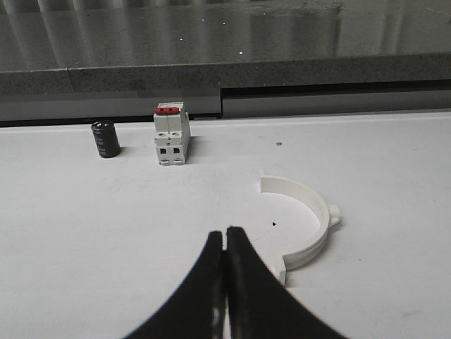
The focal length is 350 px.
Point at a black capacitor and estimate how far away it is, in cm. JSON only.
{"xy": [103, 131], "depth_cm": 46.7}
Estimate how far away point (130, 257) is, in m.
0.333
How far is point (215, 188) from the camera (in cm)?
41.9
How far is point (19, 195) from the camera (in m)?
0.428
